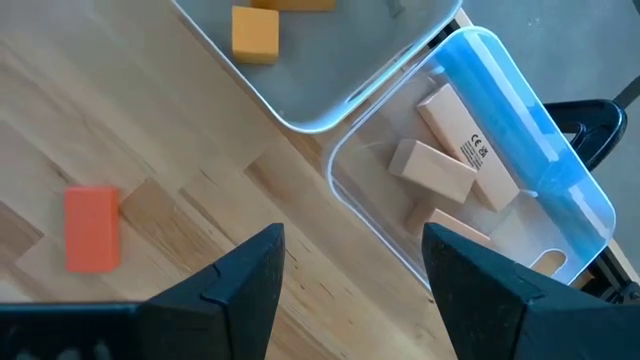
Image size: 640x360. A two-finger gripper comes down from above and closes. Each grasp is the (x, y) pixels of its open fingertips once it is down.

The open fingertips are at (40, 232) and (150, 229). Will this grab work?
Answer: Yes

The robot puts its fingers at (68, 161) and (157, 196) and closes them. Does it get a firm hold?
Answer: No

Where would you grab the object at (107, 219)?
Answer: [[57, 226], [135, 226]]

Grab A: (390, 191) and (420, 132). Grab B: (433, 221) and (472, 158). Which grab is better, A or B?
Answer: A

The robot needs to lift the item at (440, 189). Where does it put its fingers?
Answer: [[409, 197], [435, 142]]

